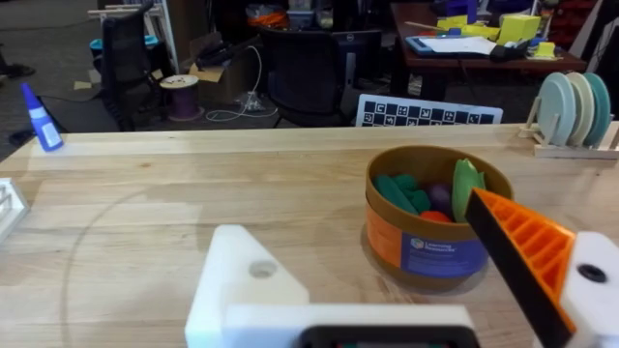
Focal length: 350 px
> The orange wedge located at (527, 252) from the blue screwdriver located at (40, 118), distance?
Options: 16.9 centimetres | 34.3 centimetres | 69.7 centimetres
69.7 centimetres
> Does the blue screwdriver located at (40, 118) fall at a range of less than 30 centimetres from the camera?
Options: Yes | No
No
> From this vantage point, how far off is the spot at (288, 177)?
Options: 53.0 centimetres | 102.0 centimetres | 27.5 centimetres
53.0 centimetres
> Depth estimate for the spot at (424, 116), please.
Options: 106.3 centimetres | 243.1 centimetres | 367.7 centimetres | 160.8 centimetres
160.8 centimetres
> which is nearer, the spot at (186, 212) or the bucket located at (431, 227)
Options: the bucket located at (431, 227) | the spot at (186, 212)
the bucket located at (431, 227)
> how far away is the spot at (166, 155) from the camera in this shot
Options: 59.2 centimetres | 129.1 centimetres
59.2 centimetres
